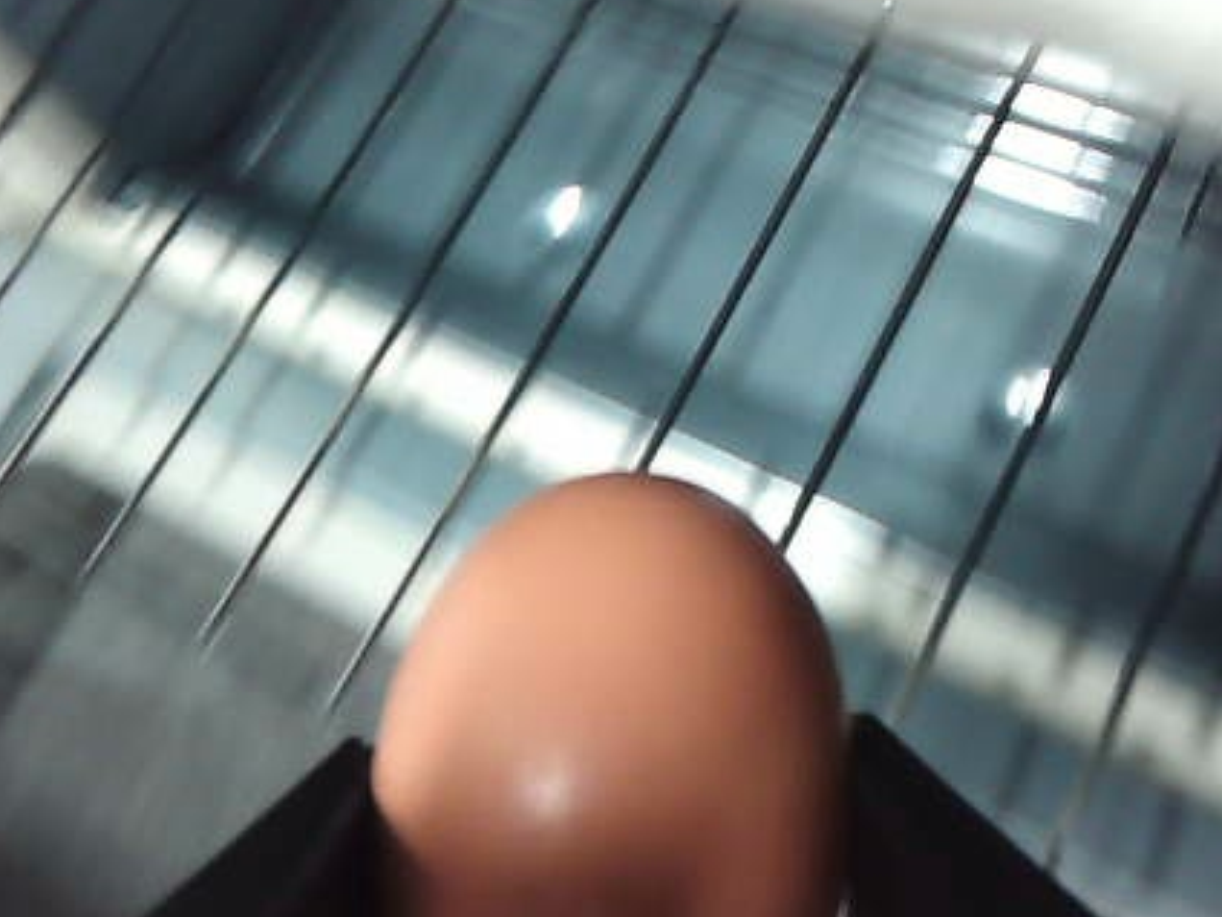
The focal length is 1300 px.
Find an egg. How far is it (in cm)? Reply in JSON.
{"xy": [612, 765], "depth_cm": 9.5}
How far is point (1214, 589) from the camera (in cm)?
21.3
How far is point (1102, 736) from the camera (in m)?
0.208
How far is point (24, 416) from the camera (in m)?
0.272
